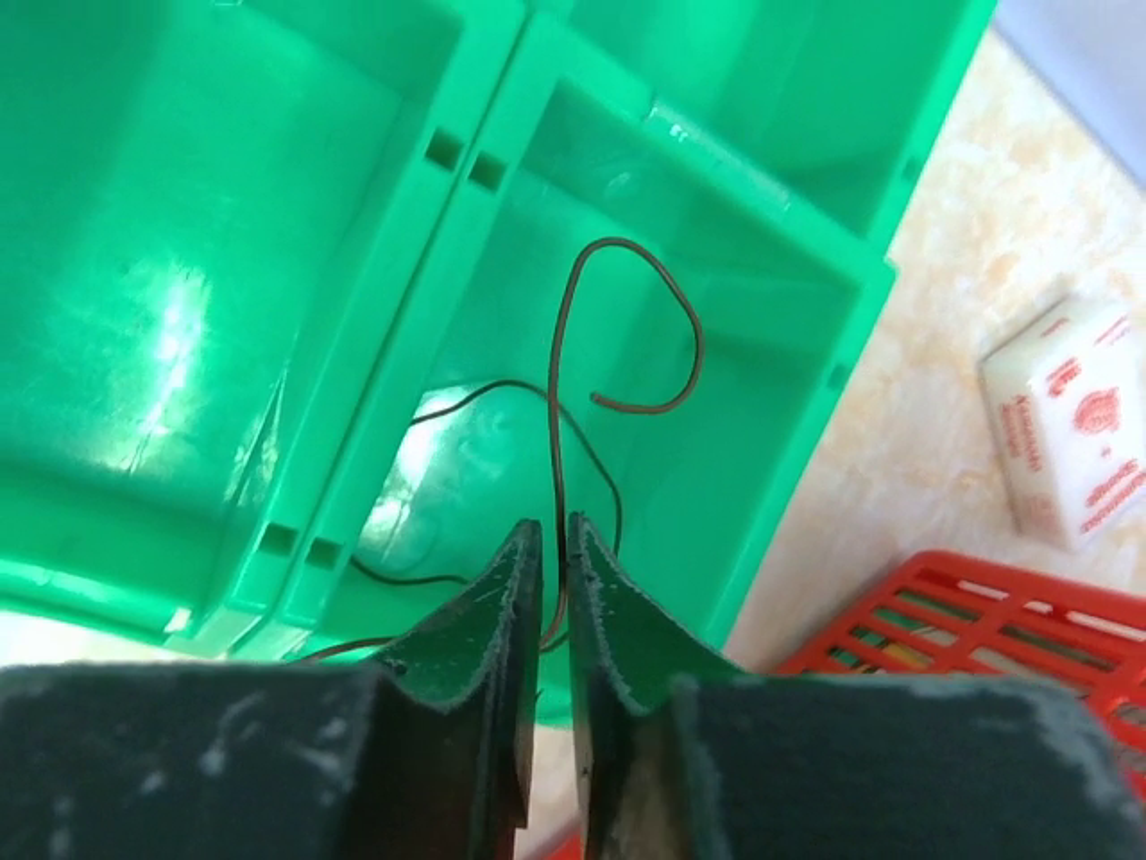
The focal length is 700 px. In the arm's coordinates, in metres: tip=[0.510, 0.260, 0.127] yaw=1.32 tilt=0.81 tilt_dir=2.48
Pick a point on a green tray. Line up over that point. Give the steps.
Green tray: pixel (770, 412)
Spot straight below the gripper: (445, 455)
Error right in the picture ≈ 0.081 m
Error up in the picture ≈ 0.019 m
Picture right, in the arm's axes = (cos(yaw), sin(yaw)) = (cos(1.32), sin(1.32)) = (0.248, 0.969)
Picture up, in the arm's axes = (-sin(yaw), cos(yaw)) = (-0.969, 0.248)
Move = error right × picture right + error up × picture up = 0.081 × (0.248, 0.969) + 0.019 × (-0.969, 0.248) = (0.002, 0.083) m
Goal = tip + move = (0.510, 0.260) + (0.002, 0.083) = (0.512, 0.343) m
Distance to move = √(0.002² + 0.083²) = 0.083 m
Lined up to begin with (within 0.02 m)? 0.083 ≥ 0.02, so no
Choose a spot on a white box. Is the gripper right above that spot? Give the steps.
White box: pixel (1071, 430)
Spot straight below the gripper: (445, 455)
Error right in the picture ≈ 0.294 m
Error up in the picture ≈ -0.002 m
Picture right, in the arm's axes = (cos(yaw), sin(yaw)) = (cos(1.32), sin(1.32)) = (0.248, 0.969)
Picture up, in the arm's axes = (-sin(yaw), cos(yaw)) = (-0.969, 0.248)
Move = error right × picture right + error up × picture up = 0.294 × (0.248, 0.969) + (-0.002) × (-0.969, 0.248) = (0.075, 0.284) m
Goal = tip + move = (0.510, 0.260) + (0.075, 0.284) = (0.585, 0.544) m
Distance to move = √(0.075² + 0.284²) = 0.294 m
Lined up (within 0.02 m)? 0.294 ≥ 0.02, so no
